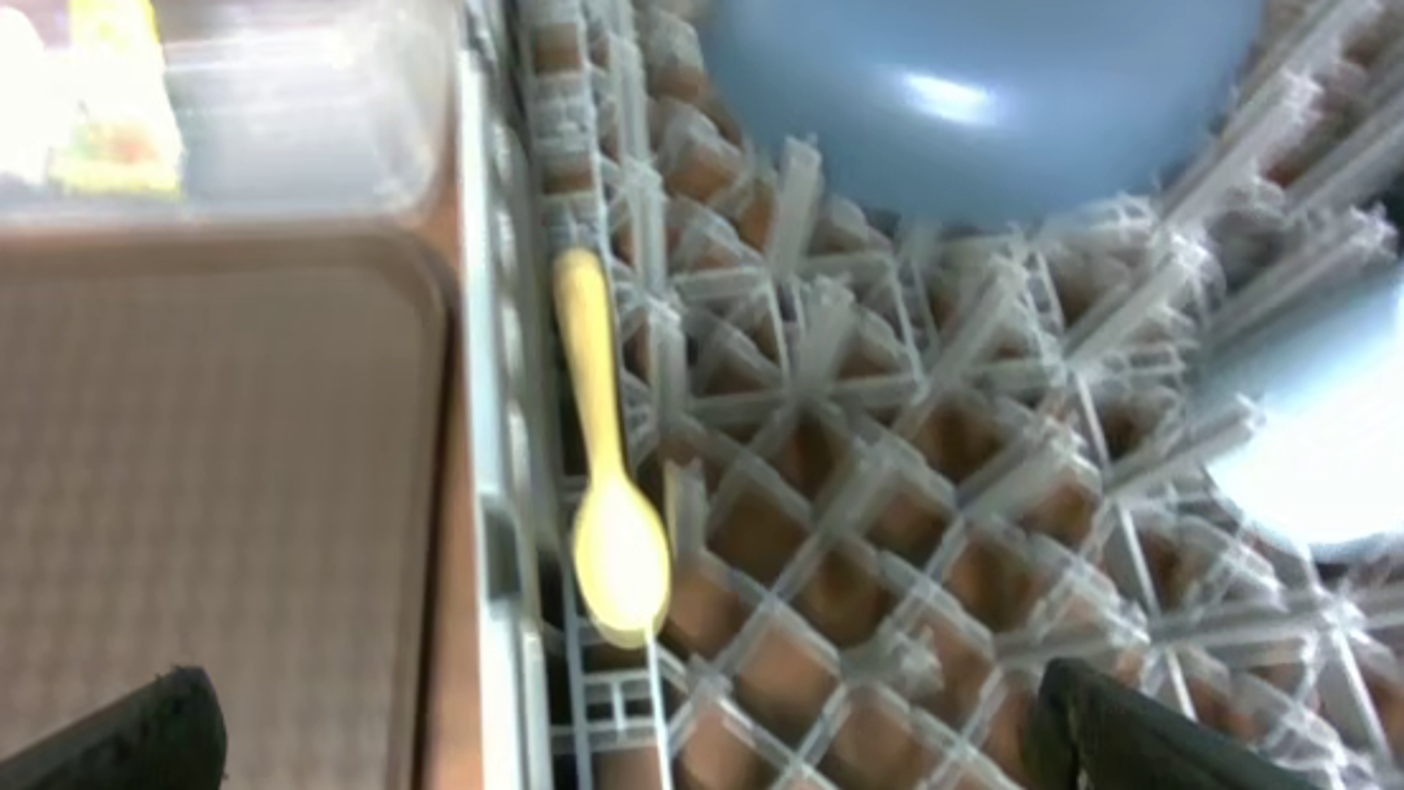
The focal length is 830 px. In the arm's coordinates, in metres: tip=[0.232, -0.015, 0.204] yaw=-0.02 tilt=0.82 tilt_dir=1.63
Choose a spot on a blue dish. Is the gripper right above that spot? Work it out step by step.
Blue dish: at (999, 100)
Spot straight below the gripper: (662, 762)
Offset right in the picture ≈ 0.114 m
Offset up in the picture ≈ 0.195 m
Picture right, in the arm's axes = (cos(yaw), sin(yaw)) = (cos(-0.02), sin(-0.02)) = (1.000, -0.020)
Picture up, in the arm's axes = (-sin(yaw), cos(yaw)) = (0.020, 1.000)
Move = offset right * picture right + offset up * picture up = 0.114 * (1.000, -0.020) + 0.195 * (0.020, 1.000) = (0.118, 0.193) m
Target = tip + move = (0.232, -0.015) + (0.118, 0.193) = (0.350, 0.178) m
Length of the move = sqrt(0.118^2 + 0.193^2) = 0.226 m
Lined up (within 0.02 m)? 0.226 >= 0.02, so no
